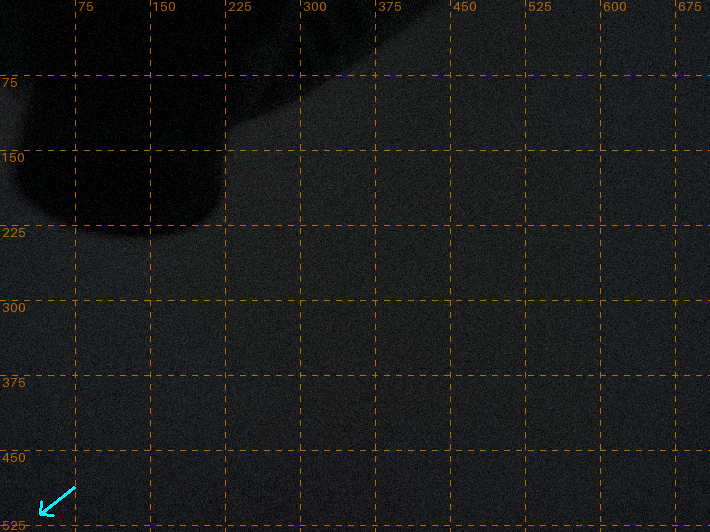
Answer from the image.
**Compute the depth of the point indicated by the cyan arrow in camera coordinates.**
0.263 metres, roughly.

